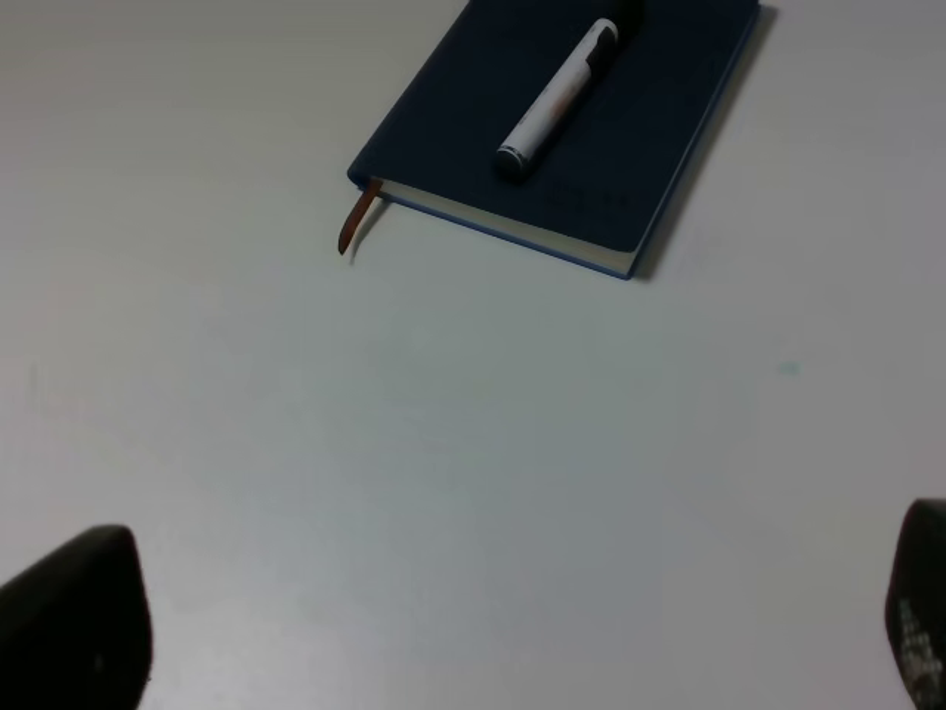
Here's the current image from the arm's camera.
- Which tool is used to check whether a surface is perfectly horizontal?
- A spirit level.
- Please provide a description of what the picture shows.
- The picture shows a dark blue notebook with a white and black marker resting on it, placed on a plain pale surface, with dark gripper fingers at the lower edges.
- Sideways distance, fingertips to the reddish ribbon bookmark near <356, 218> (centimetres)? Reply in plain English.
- From here, 6.1 cm to the left.
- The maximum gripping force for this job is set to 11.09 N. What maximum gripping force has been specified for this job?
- The specified maximum gripping force is 11.09 N.
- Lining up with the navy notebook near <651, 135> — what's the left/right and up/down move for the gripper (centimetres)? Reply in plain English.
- That's 8.2 cm to the right and 0.5 cm up.
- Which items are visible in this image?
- A notebook with a ribbon bookmark, a marker, a pale surface and two dark gripper fingers are visible.
